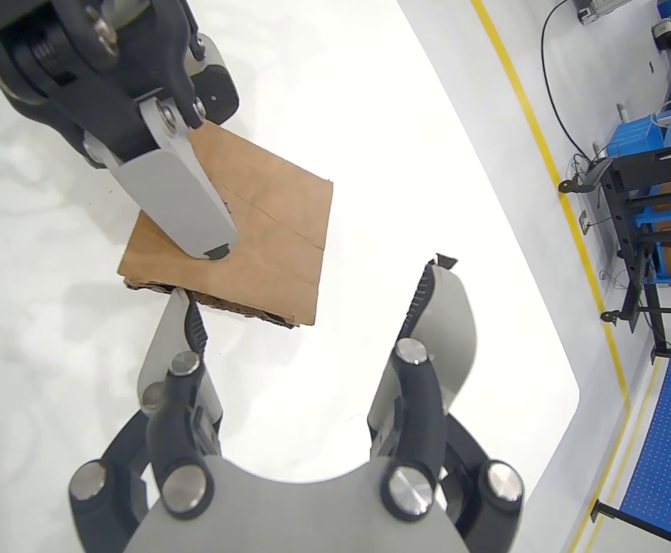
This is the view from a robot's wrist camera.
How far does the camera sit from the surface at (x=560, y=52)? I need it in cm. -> 186.2 cm
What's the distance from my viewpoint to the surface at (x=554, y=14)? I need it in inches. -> 73.0 in
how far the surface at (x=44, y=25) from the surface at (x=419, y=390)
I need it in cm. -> 11.7 cm
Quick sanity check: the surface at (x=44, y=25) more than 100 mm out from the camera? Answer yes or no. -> no
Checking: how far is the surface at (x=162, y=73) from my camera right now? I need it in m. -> 0.075 m
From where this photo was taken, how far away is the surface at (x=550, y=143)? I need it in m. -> 1.745 m
